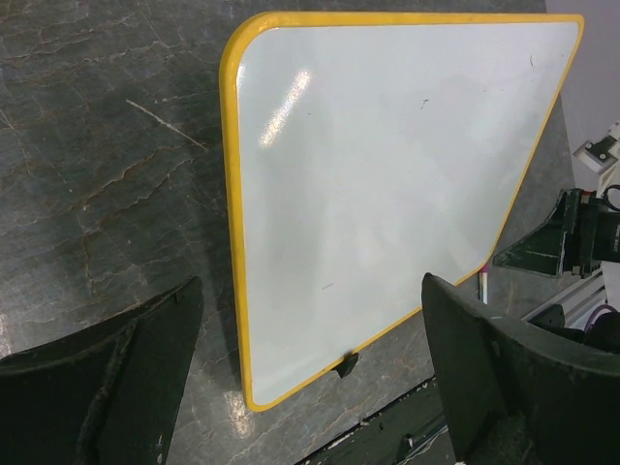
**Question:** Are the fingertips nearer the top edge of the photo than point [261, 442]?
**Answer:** Yes.

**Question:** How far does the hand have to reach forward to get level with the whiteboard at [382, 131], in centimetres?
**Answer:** I'd say 11.1 centimetres.

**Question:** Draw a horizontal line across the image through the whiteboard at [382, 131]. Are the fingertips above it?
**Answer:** No.

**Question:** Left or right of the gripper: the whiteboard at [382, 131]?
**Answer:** Easy: right.

